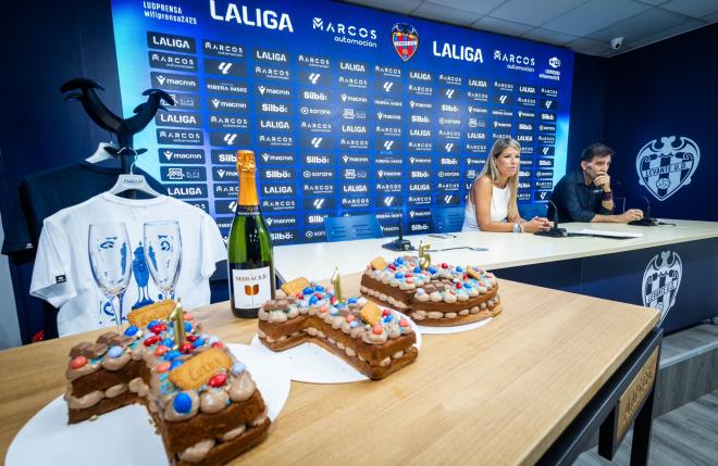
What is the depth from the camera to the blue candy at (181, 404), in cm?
40.0
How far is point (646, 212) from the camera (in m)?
2.87
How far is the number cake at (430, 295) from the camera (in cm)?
87.7
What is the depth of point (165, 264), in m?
0.70
